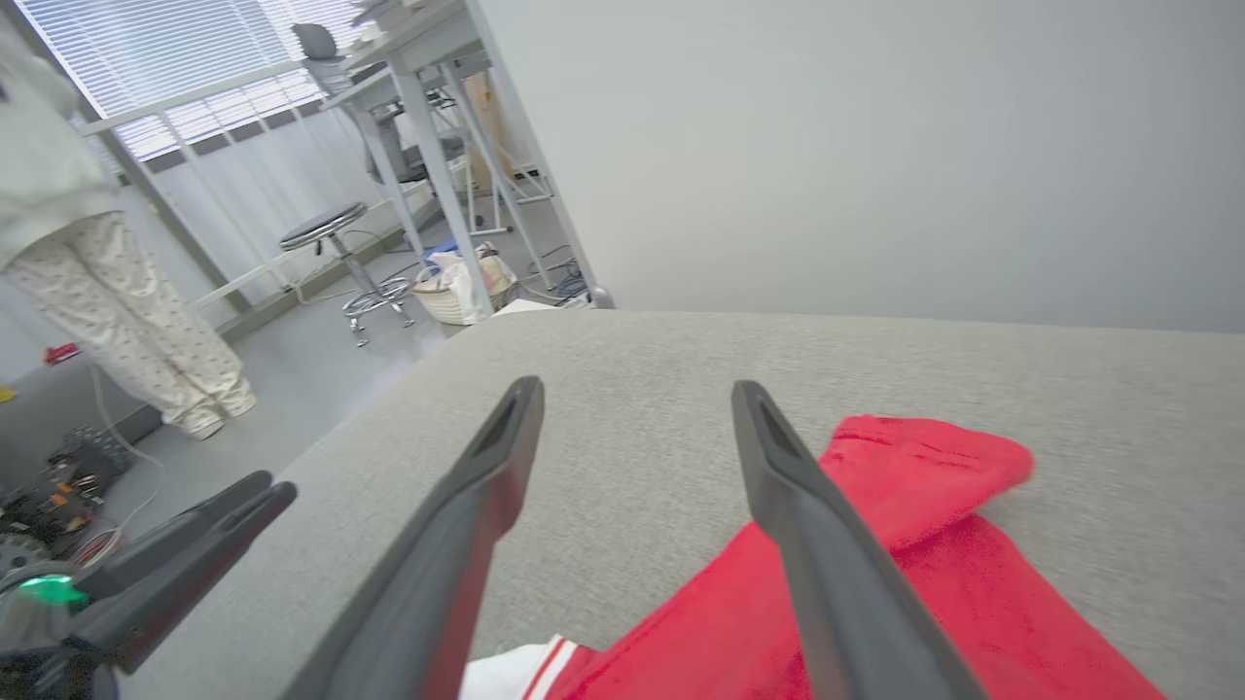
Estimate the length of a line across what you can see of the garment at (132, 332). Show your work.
Real size ≈ 29.7 cm
Edges: (100, 365), (175, 290)
Size in the image = √((175 - 100)² + (365 - 290)²) = 106 px
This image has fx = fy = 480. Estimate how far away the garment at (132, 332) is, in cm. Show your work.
Depth = focal length × real size / size in the image = 480 × 29.7 / 106 = 134.5 cm
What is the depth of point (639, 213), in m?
0.723
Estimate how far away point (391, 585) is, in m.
0.061
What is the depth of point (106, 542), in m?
1.261
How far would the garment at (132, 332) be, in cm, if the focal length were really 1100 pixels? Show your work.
Depth = focal length × real size / size in the image = 1100 × 29.7 / 106 = 308.2 cm
